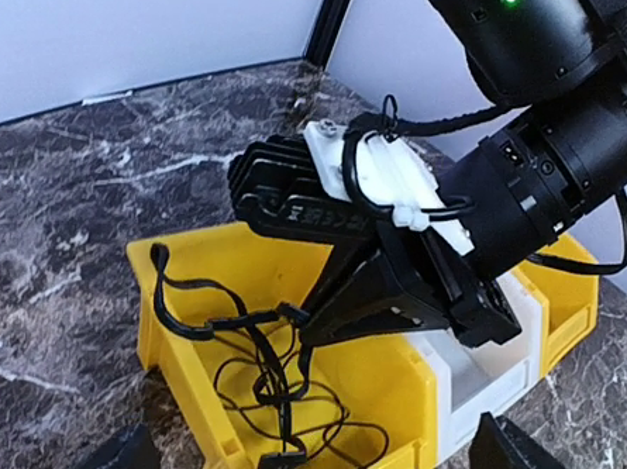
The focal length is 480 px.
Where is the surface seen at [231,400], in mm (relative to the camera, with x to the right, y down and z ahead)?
(-50, 103, 285)

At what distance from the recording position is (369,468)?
0.24 metres

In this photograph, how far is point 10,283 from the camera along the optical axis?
0.939 feet

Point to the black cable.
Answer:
(268, 369)

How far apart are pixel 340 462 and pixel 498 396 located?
0.376 ft

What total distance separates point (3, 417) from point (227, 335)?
0.509 ft

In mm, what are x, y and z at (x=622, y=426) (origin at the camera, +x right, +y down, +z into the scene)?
(279, 180, 356)

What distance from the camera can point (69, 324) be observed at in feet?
0.93

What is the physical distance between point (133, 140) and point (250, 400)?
10.88 inches

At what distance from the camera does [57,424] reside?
0.24m

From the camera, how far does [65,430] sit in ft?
0.78

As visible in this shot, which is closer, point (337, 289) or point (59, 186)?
point (337, 289)

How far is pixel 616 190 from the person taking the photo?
0.18 metres

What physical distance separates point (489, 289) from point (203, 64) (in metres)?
0.51

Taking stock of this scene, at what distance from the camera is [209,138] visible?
0.47m

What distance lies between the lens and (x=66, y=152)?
395mm

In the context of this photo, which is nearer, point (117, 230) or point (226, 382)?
point (226, 382)

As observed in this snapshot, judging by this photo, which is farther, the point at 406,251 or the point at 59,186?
the point at 59,186
